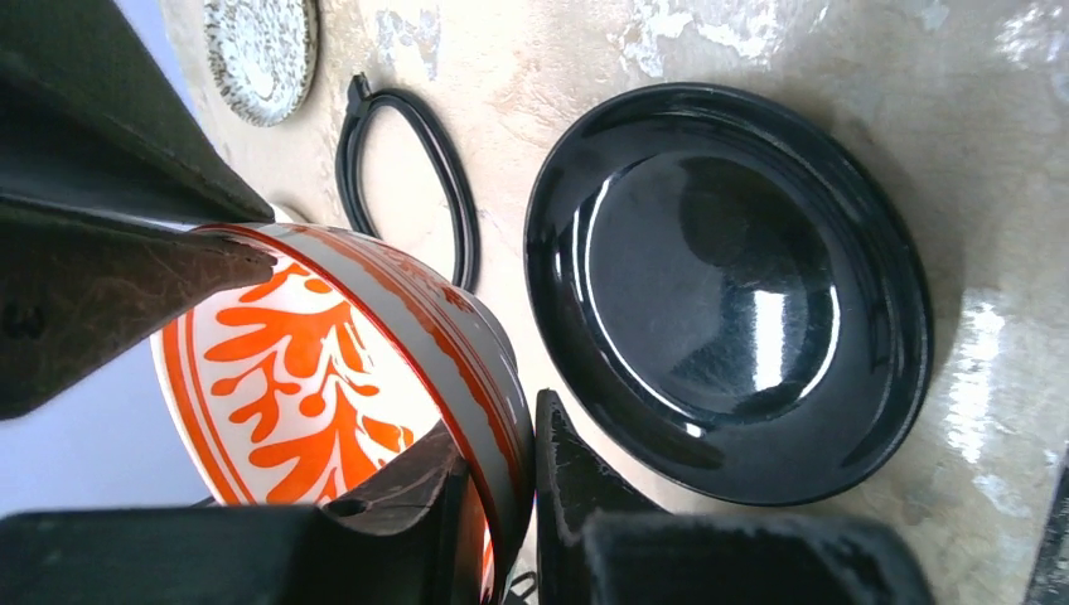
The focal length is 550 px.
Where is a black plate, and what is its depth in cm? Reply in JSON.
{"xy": [729, 293], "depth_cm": 18.5}
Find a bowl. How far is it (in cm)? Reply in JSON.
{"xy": [317, 364], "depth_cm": 16.9}
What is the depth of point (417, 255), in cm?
34.1
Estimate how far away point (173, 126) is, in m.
0.09
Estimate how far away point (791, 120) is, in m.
0.14
